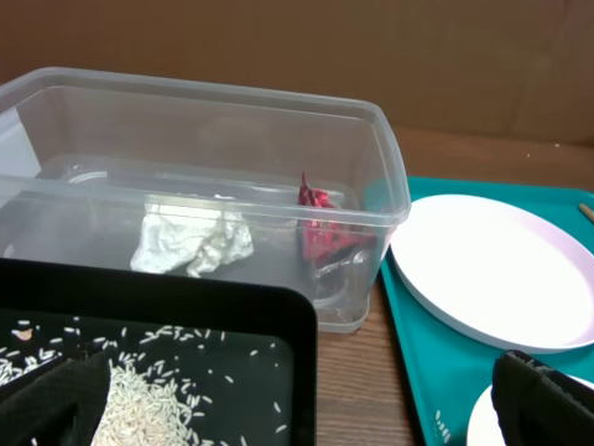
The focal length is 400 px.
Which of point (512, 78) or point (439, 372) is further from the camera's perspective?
point (512, 78)

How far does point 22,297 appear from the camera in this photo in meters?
0.272

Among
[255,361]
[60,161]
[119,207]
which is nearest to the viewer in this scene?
[119,207]

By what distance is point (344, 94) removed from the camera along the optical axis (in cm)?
58.4

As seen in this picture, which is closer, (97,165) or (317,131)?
(317,131)

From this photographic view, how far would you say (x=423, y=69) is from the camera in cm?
55.6

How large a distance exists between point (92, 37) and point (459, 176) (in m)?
0.541

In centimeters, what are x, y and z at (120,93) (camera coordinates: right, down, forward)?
(-16.3, -12.0, 37.3)

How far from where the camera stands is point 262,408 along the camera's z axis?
0.240m

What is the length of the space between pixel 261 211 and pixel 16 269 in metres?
0.167

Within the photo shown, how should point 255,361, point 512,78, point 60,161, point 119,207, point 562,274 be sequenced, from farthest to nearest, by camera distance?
point 512,78 → point 60,161 → point 562,274 → point 255,361 → point 119,207

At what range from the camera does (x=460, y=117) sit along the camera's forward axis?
595 mm

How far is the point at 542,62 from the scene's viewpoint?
541mm

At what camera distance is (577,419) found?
0.067 meters

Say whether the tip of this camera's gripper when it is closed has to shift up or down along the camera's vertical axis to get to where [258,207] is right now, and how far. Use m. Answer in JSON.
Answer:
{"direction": "up", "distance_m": 0.043}

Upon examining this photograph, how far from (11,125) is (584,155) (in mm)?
708

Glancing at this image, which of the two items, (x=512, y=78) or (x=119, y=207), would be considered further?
(x=512, y=78)

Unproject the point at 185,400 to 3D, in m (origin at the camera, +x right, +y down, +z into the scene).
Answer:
(-0.067, 0.106, 0.239)

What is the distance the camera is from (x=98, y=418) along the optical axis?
93mm

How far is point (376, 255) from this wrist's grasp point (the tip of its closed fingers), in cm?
16.5

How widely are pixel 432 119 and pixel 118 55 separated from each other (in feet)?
1.545

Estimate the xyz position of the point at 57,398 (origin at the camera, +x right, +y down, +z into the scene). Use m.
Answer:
(-0.046, 0.033, 0.076)

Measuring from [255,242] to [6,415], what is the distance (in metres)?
0.190

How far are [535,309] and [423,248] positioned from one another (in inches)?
3.95

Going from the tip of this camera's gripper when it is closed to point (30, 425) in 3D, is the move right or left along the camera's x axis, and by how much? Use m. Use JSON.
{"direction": "left", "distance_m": 0.047}

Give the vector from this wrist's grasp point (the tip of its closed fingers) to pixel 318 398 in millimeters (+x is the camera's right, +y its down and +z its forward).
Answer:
(13, 77, 158)

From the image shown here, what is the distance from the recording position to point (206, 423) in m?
0.230
